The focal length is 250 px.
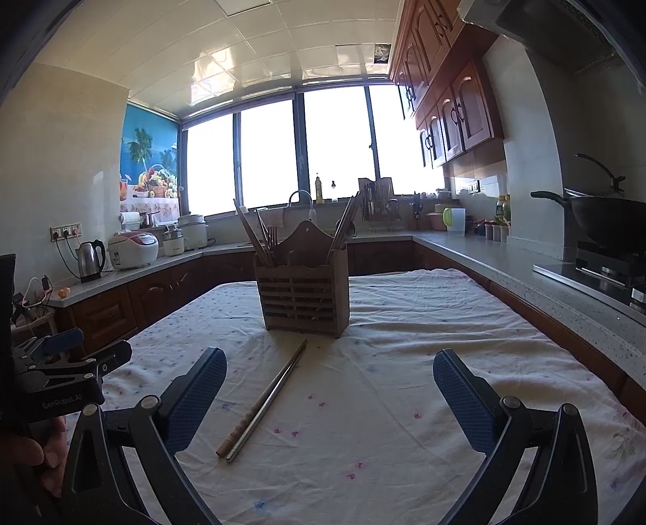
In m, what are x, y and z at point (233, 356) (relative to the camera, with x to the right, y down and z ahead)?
(-0.142, 0.120, 0.343)

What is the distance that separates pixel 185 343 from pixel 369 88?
253.5 cm

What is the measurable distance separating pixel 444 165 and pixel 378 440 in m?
1.745

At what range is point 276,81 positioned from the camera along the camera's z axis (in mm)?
1805

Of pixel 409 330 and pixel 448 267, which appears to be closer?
pixel 409 330

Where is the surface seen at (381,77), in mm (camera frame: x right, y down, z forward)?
(508, -1908, 1767)

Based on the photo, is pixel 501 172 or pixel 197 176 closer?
pixel 501 172

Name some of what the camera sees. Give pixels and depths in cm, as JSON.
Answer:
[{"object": "wooden holder", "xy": [303, 295], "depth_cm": 39.6}]

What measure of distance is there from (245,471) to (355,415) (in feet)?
0.393

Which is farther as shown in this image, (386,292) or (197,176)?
(197,176)

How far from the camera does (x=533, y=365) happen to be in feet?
0.738

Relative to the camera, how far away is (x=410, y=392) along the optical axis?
9.51 inches

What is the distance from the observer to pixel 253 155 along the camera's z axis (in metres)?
2.168

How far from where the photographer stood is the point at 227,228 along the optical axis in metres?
2.157

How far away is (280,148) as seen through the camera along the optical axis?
212.5 cm

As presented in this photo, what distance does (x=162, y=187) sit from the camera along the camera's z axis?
1.927 metres

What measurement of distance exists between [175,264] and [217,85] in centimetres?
173.2

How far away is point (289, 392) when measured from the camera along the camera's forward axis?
0.862 feet
